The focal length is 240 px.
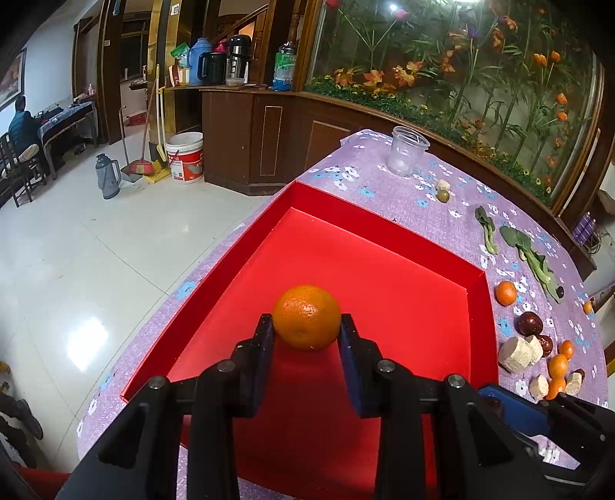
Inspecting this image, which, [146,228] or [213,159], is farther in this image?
[213,159]

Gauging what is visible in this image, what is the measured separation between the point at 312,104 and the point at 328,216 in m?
1.212

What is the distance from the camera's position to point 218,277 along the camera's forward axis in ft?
0.497

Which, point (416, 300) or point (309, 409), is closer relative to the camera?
point (309, 409)

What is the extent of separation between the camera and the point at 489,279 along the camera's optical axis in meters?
0.252

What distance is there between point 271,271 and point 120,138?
3506mm

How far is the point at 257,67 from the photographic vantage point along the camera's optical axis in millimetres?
1078

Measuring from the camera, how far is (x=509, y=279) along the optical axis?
0.256 metres

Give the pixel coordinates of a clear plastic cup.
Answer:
(408, 150)

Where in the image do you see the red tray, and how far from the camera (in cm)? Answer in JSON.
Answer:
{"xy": [388, 231], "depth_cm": 22.6}

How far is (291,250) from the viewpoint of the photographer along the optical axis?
20.9 centimetres

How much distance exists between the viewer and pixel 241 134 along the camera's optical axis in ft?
4.102

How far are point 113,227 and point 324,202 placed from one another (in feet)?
5.258

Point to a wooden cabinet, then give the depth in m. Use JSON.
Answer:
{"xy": [261, 142], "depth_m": 1.309}

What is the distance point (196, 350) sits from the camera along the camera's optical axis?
0.438ft

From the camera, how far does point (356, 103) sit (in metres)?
1.073

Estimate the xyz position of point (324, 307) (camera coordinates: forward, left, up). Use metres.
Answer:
(0.105, -0.008, -0.022)

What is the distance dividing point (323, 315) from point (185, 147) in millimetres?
1723

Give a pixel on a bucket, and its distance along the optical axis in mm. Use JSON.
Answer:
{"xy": [185, 156], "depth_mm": 1411}

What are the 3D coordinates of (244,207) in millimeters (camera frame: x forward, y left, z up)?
(1464, 401, 331)

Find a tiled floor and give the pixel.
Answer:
(96, 250)
